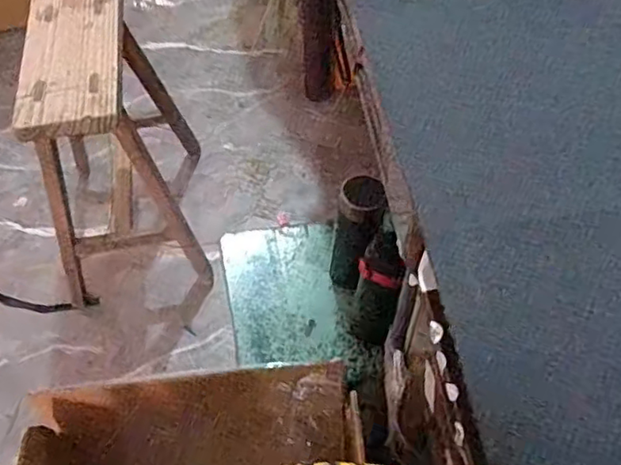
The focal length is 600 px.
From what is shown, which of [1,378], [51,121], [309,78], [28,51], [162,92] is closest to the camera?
[51,121]

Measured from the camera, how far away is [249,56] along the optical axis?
1730 millimetres

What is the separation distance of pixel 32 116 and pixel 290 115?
2.685 ft

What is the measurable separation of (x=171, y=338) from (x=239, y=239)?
0.35m

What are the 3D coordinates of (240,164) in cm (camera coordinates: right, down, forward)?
(-18.2, -17.5, 152.2)

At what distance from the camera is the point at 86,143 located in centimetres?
146.0

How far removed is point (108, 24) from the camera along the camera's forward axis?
3.318 ft

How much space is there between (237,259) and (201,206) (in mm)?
517

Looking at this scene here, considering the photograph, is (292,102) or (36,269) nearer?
(36,269)

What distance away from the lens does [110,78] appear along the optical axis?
941mm

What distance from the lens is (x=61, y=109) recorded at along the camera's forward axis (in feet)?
2.90

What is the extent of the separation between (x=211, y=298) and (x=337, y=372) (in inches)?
24.04

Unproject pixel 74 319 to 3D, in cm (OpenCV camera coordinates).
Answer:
(-50.5, 18.7, 125.0)

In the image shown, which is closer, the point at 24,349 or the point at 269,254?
the point at 269,254

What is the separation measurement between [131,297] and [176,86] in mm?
673

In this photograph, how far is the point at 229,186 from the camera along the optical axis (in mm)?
1495

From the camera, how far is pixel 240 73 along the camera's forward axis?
169.8 centimetres

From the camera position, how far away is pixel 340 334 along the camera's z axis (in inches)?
36.00

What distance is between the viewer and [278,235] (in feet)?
3.34

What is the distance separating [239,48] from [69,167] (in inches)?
25.18

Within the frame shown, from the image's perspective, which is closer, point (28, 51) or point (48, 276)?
point (28, 51)

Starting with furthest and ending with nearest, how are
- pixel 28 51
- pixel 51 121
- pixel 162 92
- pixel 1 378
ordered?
pixel 162 92 → pixel 1 378 → pixel 28 51 → pixel 51 121

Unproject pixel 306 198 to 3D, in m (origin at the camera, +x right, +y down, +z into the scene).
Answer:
(-0.014, -0.081, 1.437)
